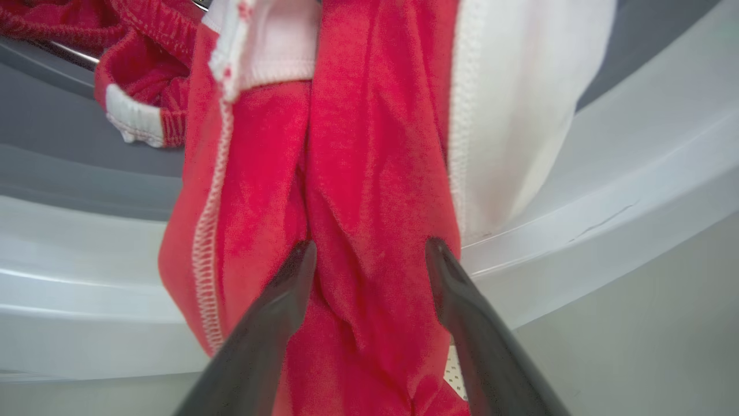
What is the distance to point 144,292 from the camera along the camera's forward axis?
168 millimetres

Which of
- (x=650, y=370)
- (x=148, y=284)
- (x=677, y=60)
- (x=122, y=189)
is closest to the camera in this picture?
(x=677, y=60)

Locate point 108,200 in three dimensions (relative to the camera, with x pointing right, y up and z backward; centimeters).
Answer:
(-11.5, 0.1, -12.0)

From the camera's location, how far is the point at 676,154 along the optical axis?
124 mm

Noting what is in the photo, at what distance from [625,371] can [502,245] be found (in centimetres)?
52.7

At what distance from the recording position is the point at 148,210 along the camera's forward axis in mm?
128

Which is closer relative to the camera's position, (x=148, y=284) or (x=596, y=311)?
(x=148, y=284)

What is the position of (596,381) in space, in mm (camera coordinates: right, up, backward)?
(366, -289, -437)

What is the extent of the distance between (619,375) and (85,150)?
2.333 feet

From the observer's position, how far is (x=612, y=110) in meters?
0.108

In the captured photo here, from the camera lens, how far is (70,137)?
11.7cm

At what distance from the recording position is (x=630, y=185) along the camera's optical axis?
0.137 meters

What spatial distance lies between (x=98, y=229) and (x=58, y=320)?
0.281ft

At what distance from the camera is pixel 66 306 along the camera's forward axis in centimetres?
15.0

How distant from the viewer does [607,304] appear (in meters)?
0.531

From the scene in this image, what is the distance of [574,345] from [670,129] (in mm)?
494

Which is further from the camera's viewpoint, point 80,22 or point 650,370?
point 650,370

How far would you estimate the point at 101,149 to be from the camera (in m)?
0.122

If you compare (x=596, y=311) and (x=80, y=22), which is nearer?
(x=80, y=22)

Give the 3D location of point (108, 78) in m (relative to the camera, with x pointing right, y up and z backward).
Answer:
(-0.119, 0.056, -0.121)

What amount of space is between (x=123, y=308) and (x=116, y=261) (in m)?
0.039

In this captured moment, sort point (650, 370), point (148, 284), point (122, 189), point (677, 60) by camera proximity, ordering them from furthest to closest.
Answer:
point (650, 370) > point (148, 284) > point (122, 189) > point (677, 60)
